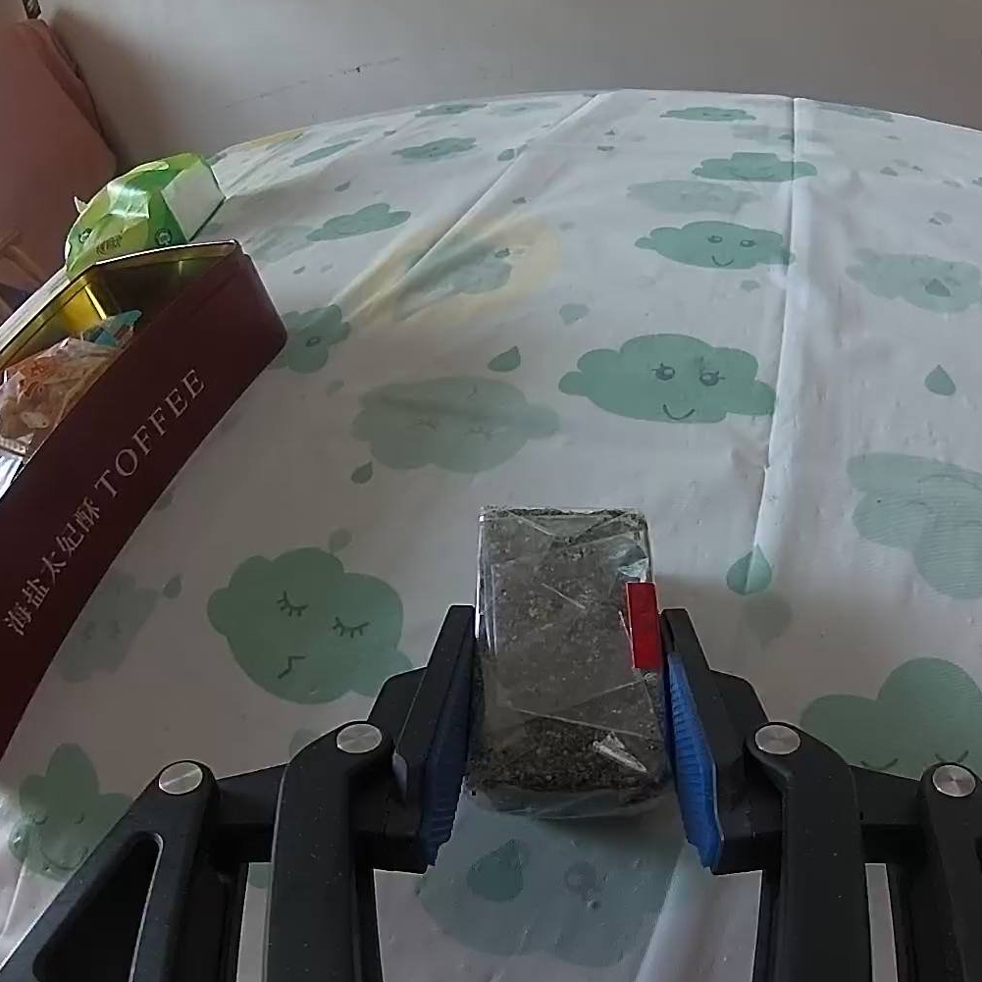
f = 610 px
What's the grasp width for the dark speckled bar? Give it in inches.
1.3 in
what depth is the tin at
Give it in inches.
6.7 in
